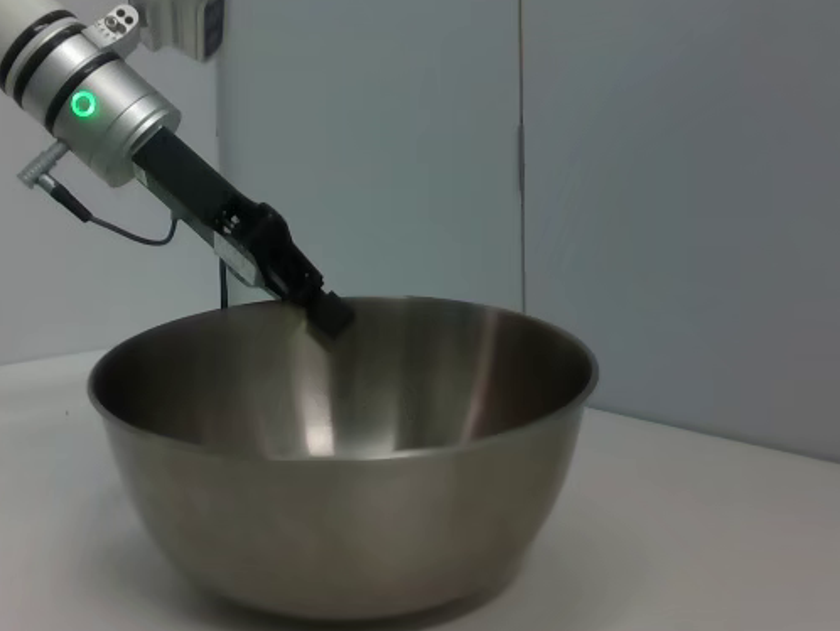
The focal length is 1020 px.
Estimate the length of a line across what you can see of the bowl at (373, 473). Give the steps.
Real span ≈ 17.5 cm
Edges: (117, 459), (569, 459)
Span in the image = 569 − 117 = 452 px
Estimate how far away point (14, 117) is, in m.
0.88
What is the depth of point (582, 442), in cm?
63.5
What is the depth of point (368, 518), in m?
0.35
